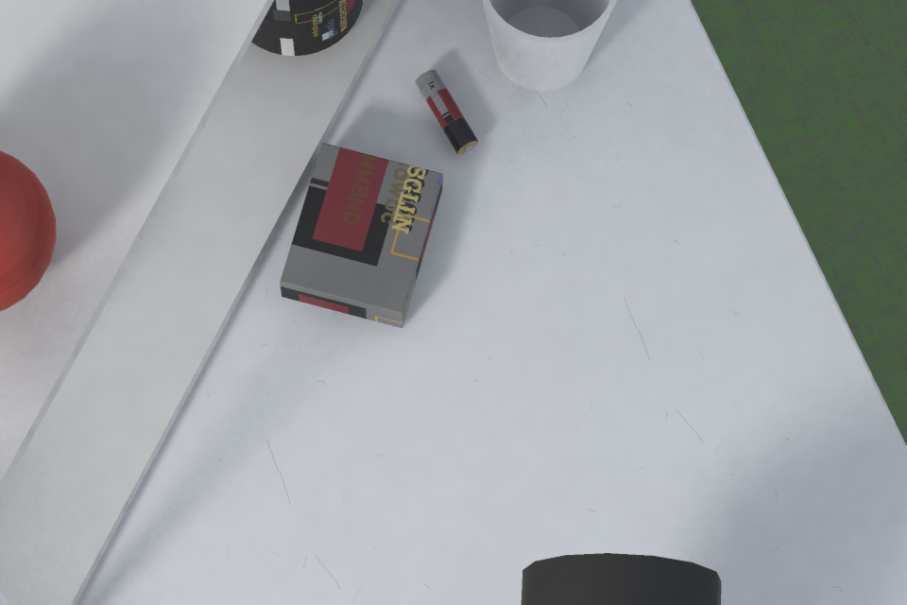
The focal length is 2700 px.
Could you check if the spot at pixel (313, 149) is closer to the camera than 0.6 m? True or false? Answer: false
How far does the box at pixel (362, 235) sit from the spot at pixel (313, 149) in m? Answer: 0.07 m
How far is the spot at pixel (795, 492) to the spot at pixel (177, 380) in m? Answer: 0.35 m
